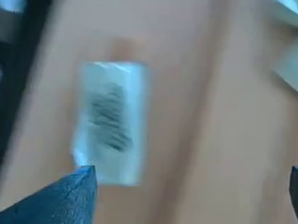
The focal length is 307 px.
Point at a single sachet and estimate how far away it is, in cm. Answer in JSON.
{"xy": [109, 118], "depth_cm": 15.6}
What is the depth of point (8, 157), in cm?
16.0
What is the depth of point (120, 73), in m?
0.159
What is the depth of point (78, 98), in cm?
16.1
